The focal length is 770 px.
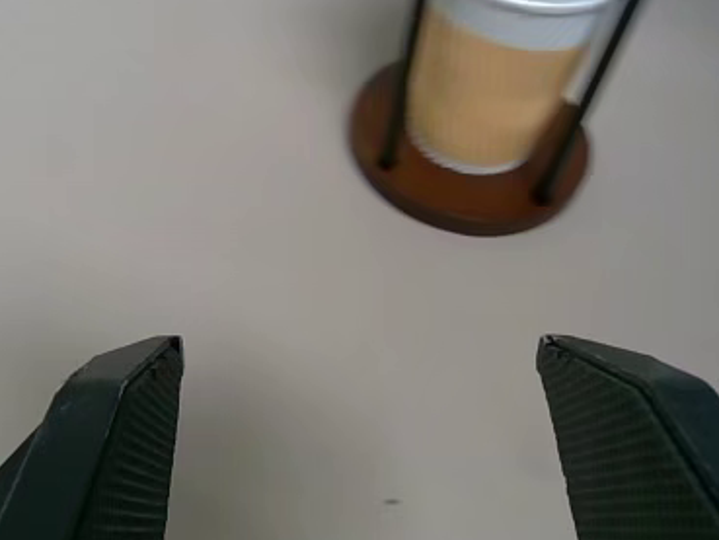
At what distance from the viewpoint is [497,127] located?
31.2 cm

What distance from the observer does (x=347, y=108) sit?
1.160 ft

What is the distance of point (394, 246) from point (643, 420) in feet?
0.781

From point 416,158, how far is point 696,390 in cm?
26.2

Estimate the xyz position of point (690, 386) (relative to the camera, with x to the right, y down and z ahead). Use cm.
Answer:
(3.2, 1.2, 7.8)

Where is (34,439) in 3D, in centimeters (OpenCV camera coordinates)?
(-3.0, 1.6, 6.8)

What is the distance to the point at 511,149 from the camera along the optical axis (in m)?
0.323

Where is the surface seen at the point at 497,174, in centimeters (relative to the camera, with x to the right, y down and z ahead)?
(5.7, -4.0, 33.2)

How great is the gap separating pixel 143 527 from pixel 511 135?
0.267m

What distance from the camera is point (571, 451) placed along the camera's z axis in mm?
98

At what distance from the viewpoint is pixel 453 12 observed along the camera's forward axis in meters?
0.281

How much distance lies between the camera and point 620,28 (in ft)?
0.918

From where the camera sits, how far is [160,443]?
0.282ft

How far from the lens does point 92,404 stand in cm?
7.2

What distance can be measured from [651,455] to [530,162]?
273 millimetres

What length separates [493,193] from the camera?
0.325 meters
